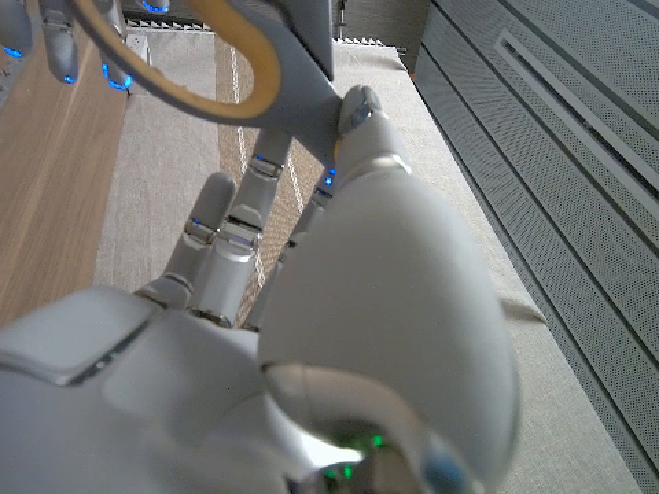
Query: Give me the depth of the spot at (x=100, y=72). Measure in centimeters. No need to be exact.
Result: 57 cm
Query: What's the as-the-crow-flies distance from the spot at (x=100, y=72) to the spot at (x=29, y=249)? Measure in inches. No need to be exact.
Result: 16 in
